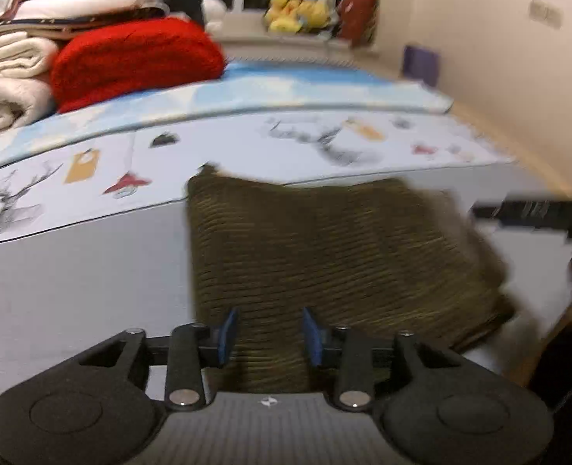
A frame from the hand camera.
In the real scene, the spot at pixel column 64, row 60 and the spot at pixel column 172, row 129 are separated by forty-nine centimetres, point to point.
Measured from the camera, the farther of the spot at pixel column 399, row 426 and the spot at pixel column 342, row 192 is the spot at pixel column 342, row 192.
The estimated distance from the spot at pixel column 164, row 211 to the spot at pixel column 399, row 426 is thirty-six centimetres.
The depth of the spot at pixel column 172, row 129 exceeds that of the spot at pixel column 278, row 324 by thirty-six centimetres.
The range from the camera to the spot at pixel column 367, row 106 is seventy-nine centimetres.
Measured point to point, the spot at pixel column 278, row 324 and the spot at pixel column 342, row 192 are sixteen centimetres apart.
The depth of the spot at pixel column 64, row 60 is fifty-four centimetres.
